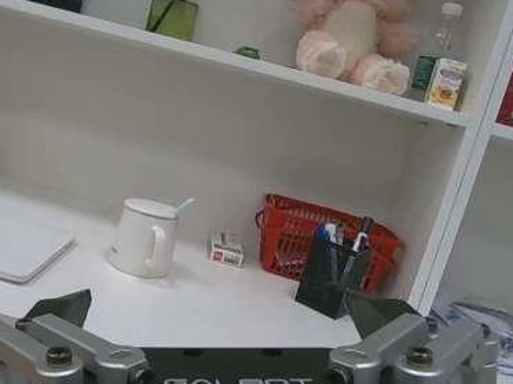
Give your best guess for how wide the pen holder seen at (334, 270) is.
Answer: 3.6 in
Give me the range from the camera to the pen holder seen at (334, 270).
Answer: 31.7 in
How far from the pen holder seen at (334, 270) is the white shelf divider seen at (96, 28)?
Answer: 19.9 in
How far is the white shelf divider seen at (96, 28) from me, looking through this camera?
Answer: 31.3 in
